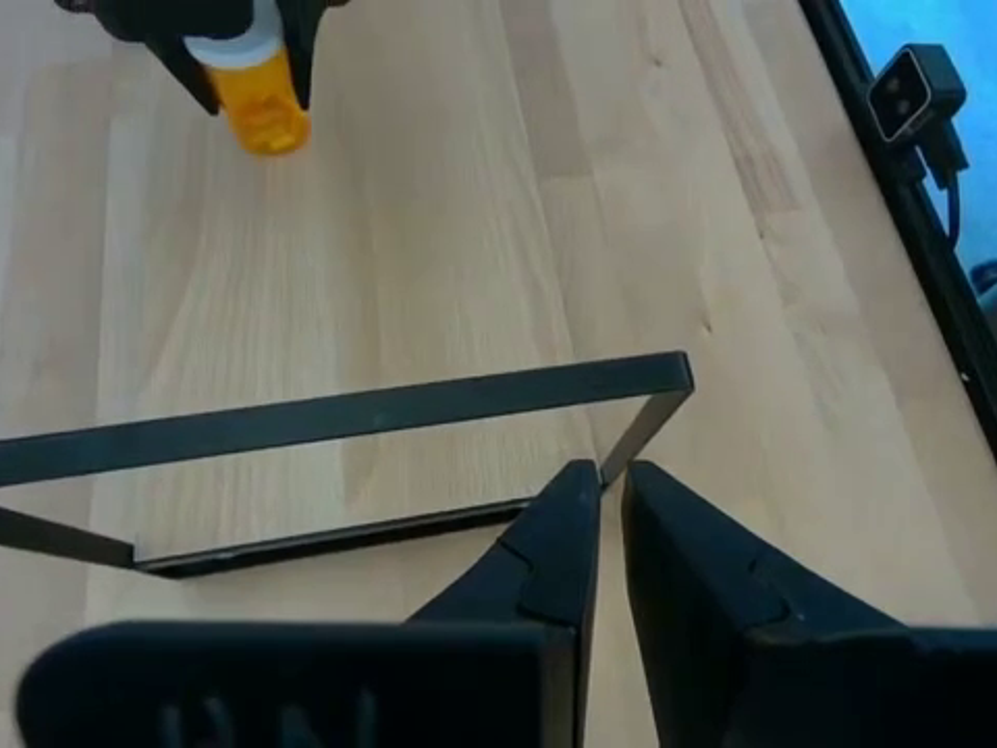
1. what sideways move puts the gripper in line with the orange bottle?
A) right: 14 centimetres
B) left: 14 centimetres
B
2. How far does the hand need to go straight ahead to be even with the orange bottle?
A) 11 centimetres
B) 6 centimetres
C) 22 centimetres
C
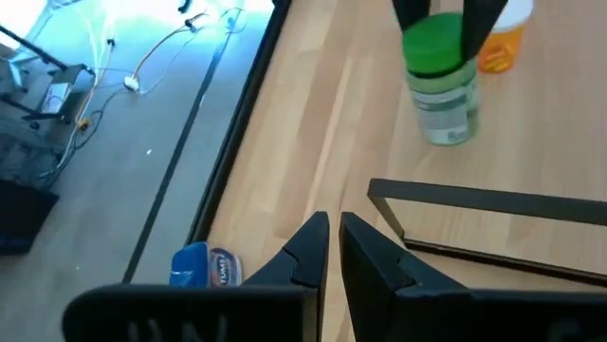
3. what sideways move puts the gripper in line with the green cap?
A) left: 7 centimetres
B) right: 7 centimetres
B
4. How far does the hand need to go straight ahead to be even with the green cap?
A) 5 centimetres
B) 12 centimetres
C) 7 centimetres
B
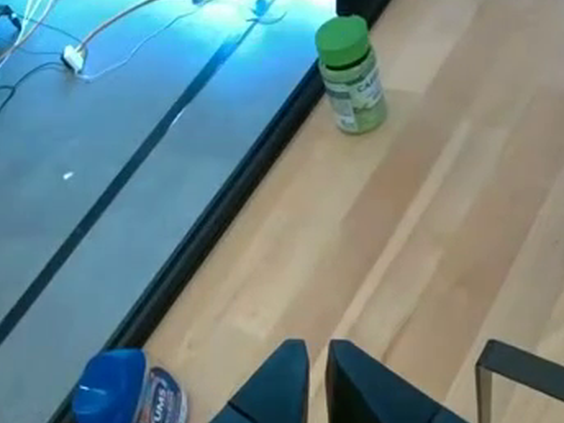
5. what sideways move puts the gripper in line with the green cap?
A) right: 5 centimetres
B) left: 5 centimetres
A
6. How far does the hand need to go straight ahead to be even with the green cap?
A) 37 centimetres
B) 4 centimetres
C) 8 centimetres
D) 17 centimetres
A
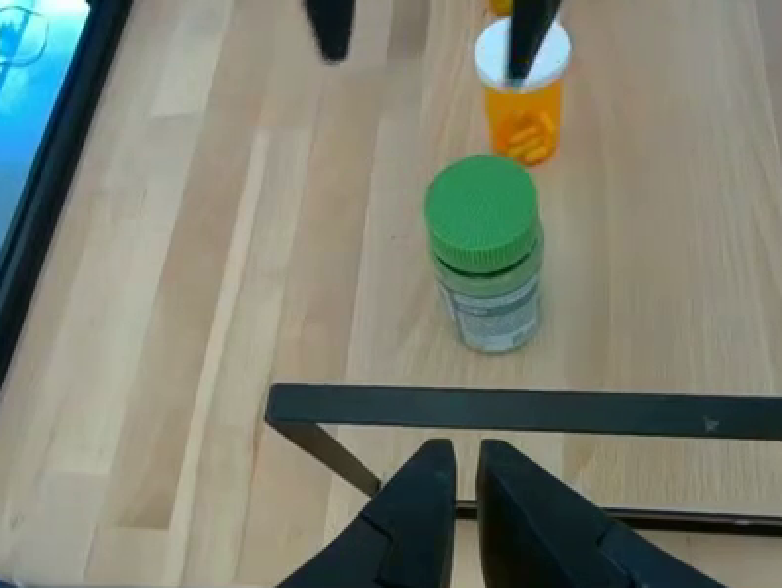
7. what sideways move puts the gripper in line with the green cap? Roughly is fine.
Right: 2 centimetres
8. How far does the hand need to go straight ahead to be even with the green cap?
A) 10 centimetres
B) 6 centimetres
C) 15 centimetres
D) 4 centimetres
C
